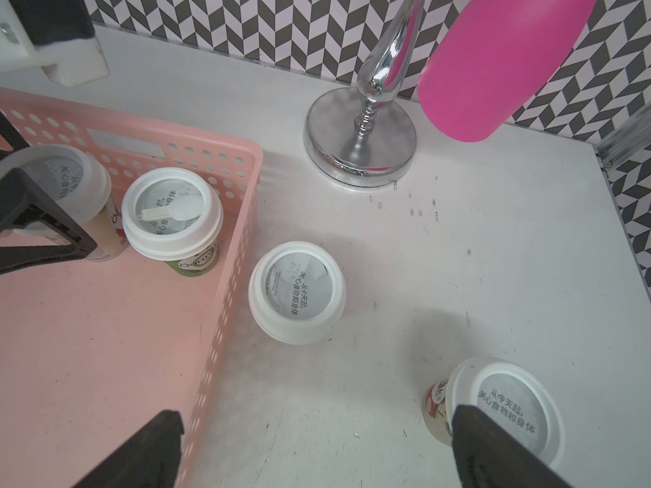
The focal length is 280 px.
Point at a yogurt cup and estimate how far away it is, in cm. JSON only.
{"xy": [180, 244], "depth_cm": 20.4}
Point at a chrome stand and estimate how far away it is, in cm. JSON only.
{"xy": [363, 148], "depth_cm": 34.7}
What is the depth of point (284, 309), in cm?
19.5
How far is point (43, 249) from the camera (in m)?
0.19
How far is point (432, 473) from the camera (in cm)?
22.9
